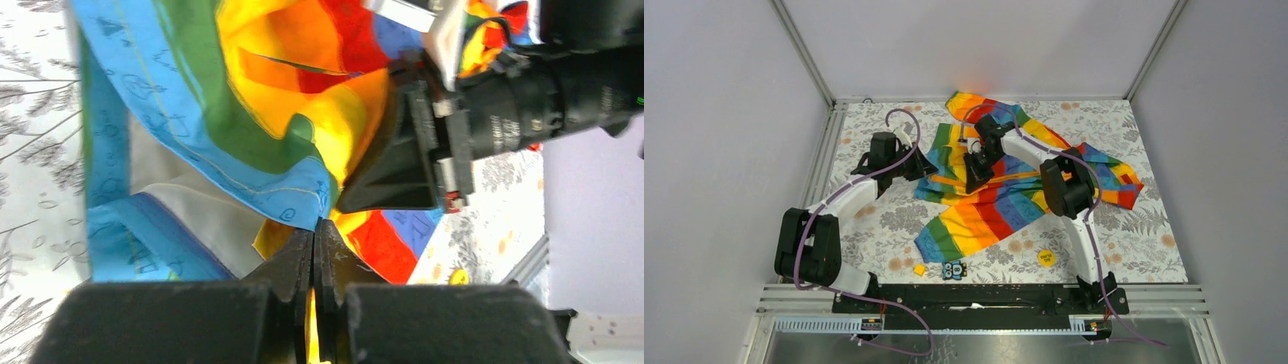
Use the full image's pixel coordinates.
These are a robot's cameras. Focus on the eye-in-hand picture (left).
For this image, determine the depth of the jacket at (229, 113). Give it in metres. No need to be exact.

The jacket at (229, 113) lies at roughly 0.23 metres from the camera.

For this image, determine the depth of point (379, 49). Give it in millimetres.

The estimated depth of point (379, 49) from the camera is 317 millimetres.

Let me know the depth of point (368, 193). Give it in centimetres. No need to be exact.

The distance from the camera to point (368, 193) is 25 centimetres.

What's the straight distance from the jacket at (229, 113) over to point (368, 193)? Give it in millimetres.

distance from the jacket at (229, 113) to point (368, 193) is roughly 118 millimetres

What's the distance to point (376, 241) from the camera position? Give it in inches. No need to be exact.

Point (376, 241) is at a depth of 14 inches.

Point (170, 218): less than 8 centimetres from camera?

No.

